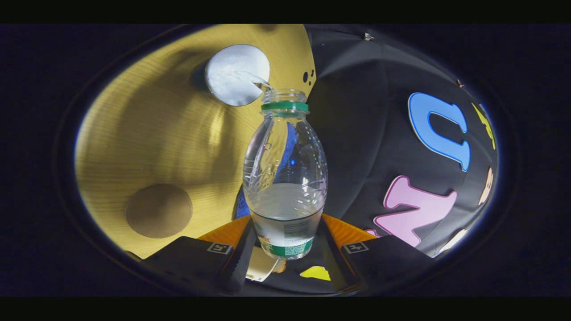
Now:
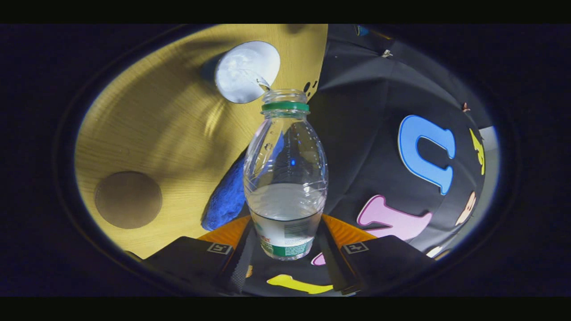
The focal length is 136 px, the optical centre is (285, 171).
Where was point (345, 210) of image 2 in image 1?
[371, 194]
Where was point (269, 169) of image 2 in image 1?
moved
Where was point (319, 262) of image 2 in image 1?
hidden
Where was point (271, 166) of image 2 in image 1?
moved
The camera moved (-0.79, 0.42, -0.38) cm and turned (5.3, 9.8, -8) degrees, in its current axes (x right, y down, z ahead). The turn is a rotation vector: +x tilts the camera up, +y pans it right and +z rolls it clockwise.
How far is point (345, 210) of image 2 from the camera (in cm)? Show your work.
Same point in image 1: (371, 194)
Lens distortion: too large to triangulate
Depth by eye ≈ 39.2 cm
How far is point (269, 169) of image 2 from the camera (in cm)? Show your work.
Same point in image 1: it moved, so can't triangulate
Depth by eye ≈ 9.1 cm
